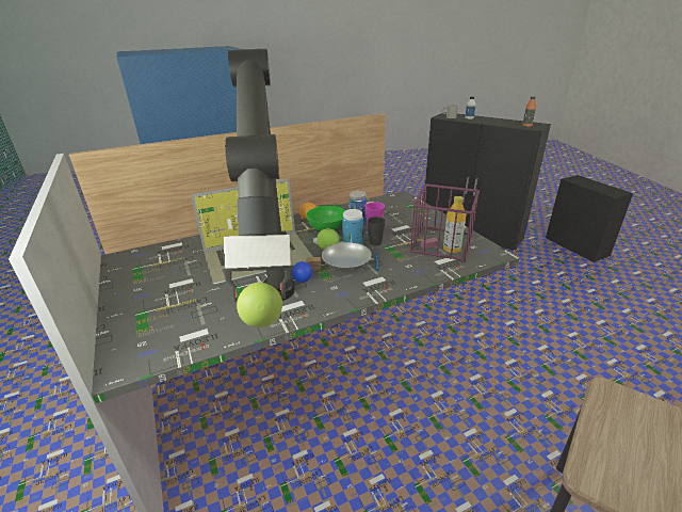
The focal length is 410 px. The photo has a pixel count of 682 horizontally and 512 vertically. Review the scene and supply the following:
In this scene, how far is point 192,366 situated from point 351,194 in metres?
0.87

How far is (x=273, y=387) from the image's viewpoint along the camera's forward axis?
1.85m

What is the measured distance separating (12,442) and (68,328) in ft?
3.97

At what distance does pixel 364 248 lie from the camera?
1.41 m

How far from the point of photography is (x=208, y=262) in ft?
4.57

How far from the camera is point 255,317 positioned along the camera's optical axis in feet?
2.19

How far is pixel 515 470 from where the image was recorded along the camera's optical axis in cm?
149.2

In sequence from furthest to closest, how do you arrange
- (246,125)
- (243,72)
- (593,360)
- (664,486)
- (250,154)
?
(593,360)
(664,486)
(243,72)
(246,125)
(250,154)

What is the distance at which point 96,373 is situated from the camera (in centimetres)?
98.1

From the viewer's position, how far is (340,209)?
1.64 m

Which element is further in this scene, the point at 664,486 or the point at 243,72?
the point at 664,486

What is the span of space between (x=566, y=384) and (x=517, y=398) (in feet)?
0.84

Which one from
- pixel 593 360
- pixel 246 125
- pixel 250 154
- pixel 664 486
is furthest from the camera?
pixel 593 360

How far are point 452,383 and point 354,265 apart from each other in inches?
33.91

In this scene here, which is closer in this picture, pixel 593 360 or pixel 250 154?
pixel 250 154

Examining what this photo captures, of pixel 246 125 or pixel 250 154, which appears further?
pixel 246 125

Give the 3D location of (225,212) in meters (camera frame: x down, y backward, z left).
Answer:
(-0.153, -1.440, 0.410)

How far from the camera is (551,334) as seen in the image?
6.941ft

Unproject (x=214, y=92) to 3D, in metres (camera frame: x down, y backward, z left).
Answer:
(-0.958, -2.381, 0.740)

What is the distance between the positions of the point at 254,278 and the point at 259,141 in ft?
2.34

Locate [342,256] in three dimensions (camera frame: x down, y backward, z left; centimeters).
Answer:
(0.2, -142.2, -0.6)

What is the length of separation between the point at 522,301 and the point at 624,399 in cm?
119.5

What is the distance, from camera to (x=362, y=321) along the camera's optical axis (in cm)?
223.8
